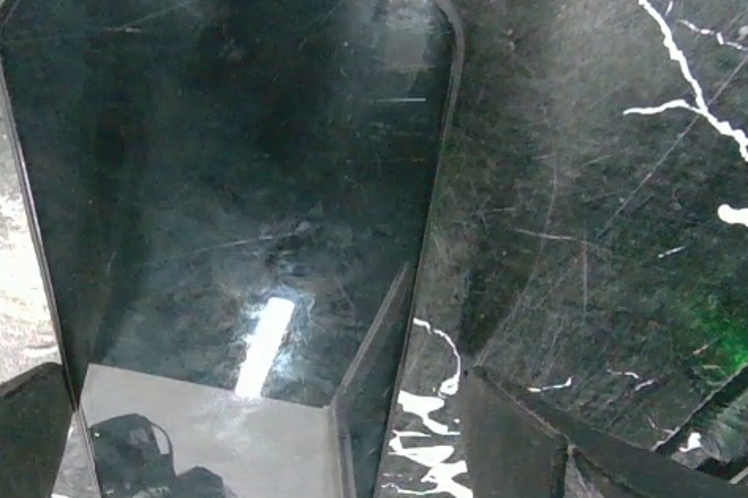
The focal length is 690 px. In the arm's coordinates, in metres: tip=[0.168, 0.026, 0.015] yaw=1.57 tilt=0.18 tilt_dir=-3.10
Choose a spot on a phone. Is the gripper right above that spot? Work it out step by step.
Phone: at (230, 89)
Spot straight below the gripper: (262, 369)
Gap right in the image ~ -0.003 m
Gap up in the image ~ 0.065 m
Image right, in the arm's axes = (cos(yaw), sin(yaw)) = (cos(1.57), sin(1.57)) = (0.001, 1.000)
Image up, in the arm's axes = (-sin(yaw), cos(yaw)) = (-1.000, 0.001)
Move = gap right * image right + gap up * image up = -0.003 * (0.001, 1.000) + 0.065 * (-1.000, 0.001) = (-0.065, -0.003) m
Target = tip + move = (0.168, 0.026) + (-0.065, -0.003) = (0.103, 0.023) m
Distance to move = sqrt((-0.065)**2 + (-0.003)**2) = 0.065 m
Lined up (within 0.02 m)? 0.065 >= 0.02, so no
